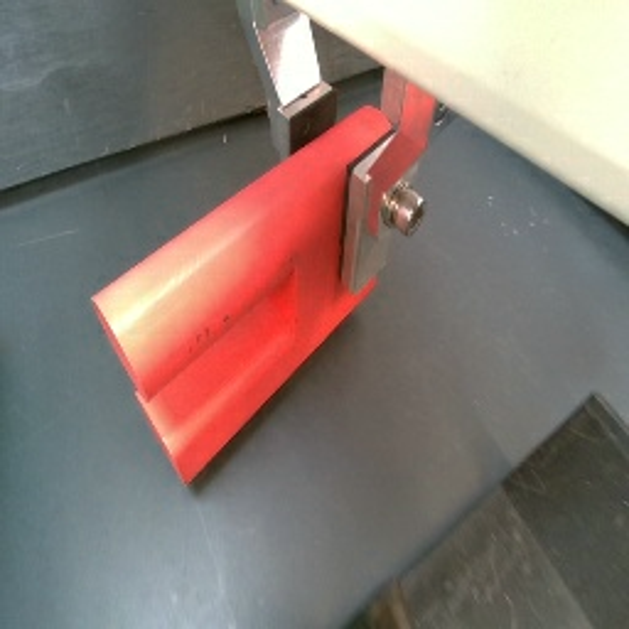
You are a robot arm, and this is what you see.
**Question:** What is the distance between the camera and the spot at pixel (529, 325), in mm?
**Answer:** About 186 mm

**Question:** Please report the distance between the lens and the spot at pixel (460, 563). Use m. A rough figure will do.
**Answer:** About 0.13 m

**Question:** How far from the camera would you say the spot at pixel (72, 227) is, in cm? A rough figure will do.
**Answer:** About 20 cm

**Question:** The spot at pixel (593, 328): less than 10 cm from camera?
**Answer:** No

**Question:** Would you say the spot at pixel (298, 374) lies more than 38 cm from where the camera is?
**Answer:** No

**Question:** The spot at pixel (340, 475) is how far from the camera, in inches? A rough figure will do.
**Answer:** About 6 in

